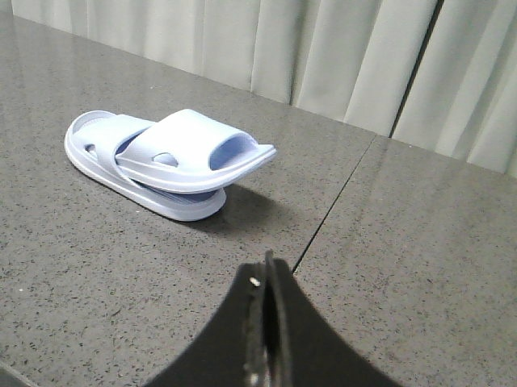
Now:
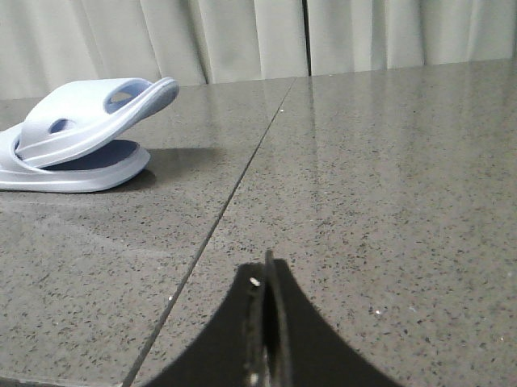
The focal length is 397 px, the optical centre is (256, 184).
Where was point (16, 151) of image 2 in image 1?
[116, 157]
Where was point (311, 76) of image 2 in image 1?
[391, 140]
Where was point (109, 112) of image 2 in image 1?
[211, 167]
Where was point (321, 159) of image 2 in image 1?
[377, 267]
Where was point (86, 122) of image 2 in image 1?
[188, 168]
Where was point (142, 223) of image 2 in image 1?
[205, 280]
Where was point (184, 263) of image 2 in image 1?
hidden
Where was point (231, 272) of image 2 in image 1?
hidden
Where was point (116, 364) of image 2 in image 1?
out of view
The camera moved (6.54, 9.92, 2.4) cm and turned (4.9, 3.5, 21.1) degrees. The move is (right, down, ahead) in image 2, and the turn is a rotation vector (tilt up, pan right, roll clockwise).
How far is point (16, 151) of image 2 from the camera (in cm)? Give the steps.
In image 1: (116, 157)
Lens distortion: small
Corrected for the turn = (116, 157) rotated by (-4.9, -3.5, -21.1) degrees = (94, 248)
Disparity in y = 248 − 151 = 97 px
Pixels from centre = 248 − 184 = 64 px
Depth = (focal length × move down − pixels from centre × move ahead) ÷ disparity = (397 × 9.92 − 64 × 2.4) ÷ 97 = (3938.24 − 153.6) ÷ 97 = 3784.64 ÷ 97 = 39.0 cm
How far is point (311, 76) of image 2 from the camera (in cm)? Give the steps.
In image 1: (391, 140)
Lens distortion: small
Corrected for the turn = (391, 140) rotated by (-4.9, -3.5, -21.1) degrees = (346, 134)
Disparity in y = 134 − 76 = 58 px
Pixels from centre = 134 − 184 = -50 px
Depth = (focal length × move down − pixels from centre × move ahead) ÷ disparity = (397 × 9.92 − (-50) × 2.4) ÷ 58 = (3938.24 − (-120)) ÷ 58 = 4058.24 ÷ 58 = 70.0 cm
